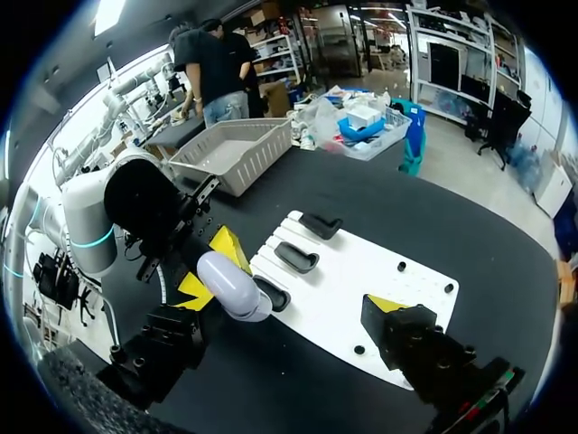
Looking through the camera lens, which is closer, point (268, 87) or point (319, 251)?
point (319, 251)

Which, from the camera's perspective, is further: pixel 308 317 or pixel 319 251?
pixel 319 251

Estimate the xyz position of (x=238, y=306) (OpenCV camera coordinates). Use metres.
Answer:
(-0.032, 0.047, 0.103)

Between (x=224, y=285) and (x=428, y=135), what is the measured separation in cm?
254.4

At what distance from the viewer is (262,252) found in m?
0.294

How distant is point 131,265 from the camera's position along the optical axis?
14.54 inches

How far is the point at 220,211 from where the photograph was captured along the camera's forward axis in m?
0.393

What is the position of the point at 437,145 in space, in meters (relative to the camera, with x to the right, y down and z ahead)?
(1.613, -0.915, 1.528)

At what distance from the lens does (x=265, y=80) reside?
3.118 meters

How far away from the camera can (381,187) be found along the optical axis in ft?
1.081

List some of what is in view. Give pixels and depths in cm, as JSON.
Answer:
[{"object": "case", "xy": [233, 285], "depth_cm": 10.6}]

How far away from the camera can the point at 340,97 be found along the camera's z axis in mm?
1133

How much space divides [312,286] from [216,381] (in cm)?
20.3

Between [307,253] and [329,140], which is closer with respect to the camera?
[307,253]

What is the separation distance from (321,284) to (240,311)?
15.8cm

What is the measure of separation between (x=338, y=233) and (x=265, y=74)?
420.5 centimetres

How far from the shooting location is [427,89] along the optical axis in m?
1.769

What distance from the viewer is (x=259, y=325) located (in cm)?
23.4
